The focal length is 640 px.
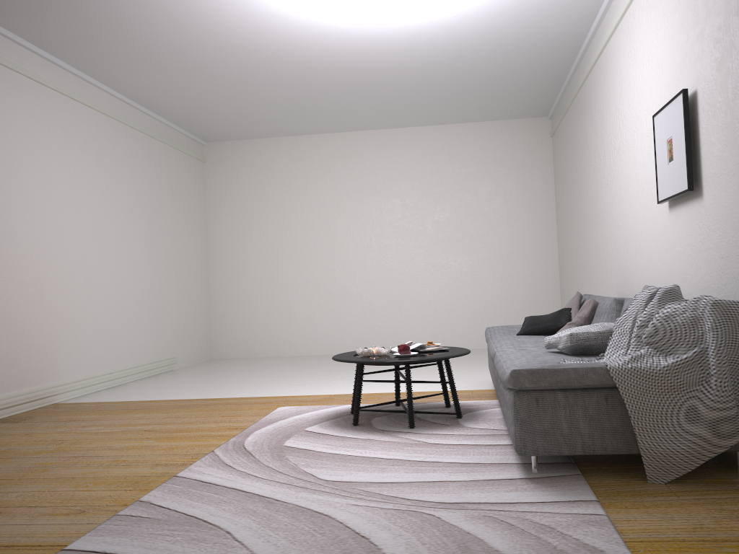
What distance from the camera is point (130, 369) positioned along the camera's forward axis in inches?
278

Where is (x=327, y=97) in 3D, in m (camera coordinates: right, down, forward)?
(-0.81, -2.14, 7.62)

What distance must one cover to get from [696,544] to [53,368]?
5.52 metres

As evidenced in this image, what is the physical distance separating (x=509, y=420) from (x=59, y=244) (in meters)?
4.77

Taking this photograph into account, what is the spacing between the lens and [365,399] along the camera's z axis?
518 centimetres

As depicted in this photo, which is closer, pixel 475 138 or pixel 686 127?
pixel 686 127

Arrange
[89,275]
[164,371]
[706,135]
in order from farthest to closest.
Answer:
[164,371] → [89,275] → [706,135]

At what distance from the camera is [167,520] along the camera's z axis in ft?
8.24

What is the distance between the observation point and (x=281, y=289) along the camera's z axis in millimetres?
9351

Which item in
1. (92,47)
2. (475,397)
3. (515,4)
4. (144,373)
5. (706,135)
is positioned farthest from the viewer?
(144,373)

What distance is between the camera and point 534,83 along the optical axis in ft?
24.5

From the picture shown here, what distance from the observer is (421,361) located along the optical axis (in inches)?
154

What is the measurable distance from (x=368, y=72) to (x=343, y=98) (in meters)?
0.93

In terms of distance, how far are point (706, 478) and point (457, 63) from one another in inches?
199

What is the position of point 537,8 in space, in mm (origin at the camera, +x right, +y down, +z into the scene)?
(1205, -2286, 5424)

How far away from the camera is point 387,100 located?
309 inches

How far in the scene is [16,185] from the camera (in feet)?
17.8

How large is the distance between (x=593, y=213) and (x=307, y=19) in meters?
3.31

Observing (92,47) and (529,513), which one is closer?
(529,513)

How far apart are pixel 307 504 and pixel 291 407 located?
2308 mm

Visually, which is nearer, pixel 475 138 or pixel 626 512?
pixel 626 512

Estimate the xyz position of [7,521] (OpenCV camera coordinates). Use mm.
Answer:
(-1592, 1001, 2628)

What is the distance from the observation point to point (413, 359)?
391cm
